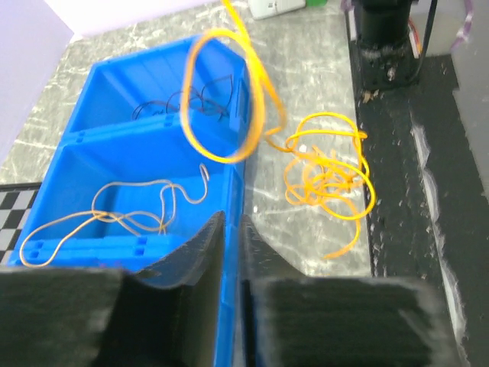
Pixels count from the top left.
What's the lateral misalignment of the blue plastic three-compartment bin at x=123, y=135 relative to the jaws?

Left by 14.6cm.

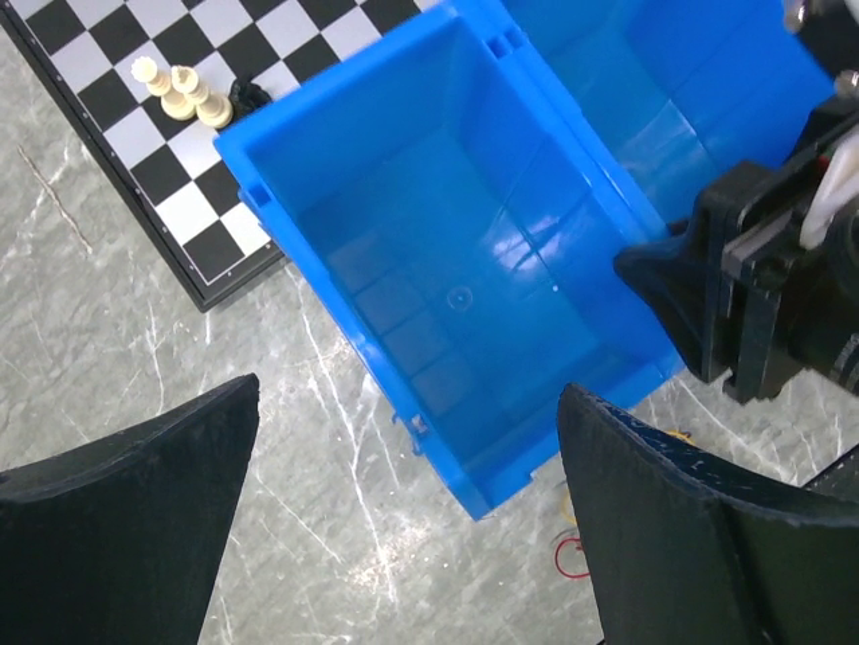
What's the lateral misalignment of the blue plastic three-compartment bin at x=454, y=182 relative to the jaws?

Right by 2.2cm.

